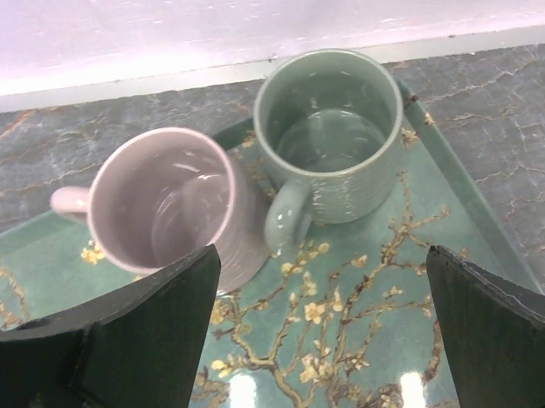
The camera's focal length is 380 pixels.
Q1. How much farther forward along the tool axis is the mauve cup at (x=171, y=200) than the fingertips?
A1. 117mm.

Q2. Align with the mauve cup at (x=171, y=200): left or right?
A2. Left.

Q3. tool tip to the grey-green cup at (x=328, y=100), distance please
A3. 188mm.

